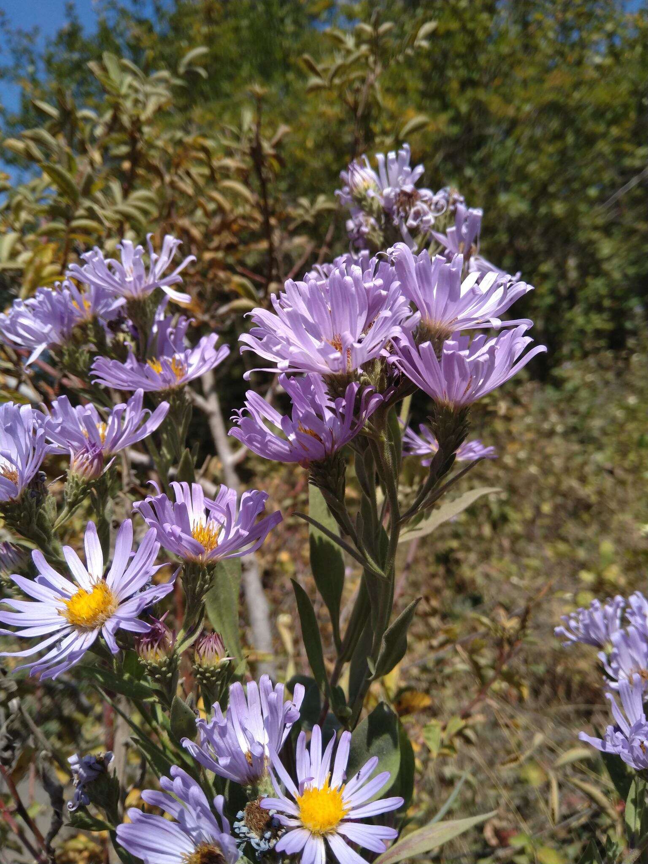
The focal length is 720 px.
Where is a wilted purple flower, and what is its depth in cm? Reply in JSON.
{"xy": [329, 323], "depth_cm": 18.7}
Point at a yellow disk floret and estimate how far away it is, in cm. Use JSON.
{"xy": [321, 808], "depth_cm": 18.0}
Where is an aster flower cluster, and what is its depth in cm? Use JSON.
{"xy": [387, 200], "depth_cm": 27.4}
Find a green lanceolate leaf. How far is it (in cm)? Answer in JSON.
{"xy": [326, 557], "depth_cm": 24.5}
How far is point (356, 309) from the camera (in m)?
0.184
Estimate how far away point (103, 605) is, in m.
0.197
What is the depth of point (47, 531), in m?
0.209
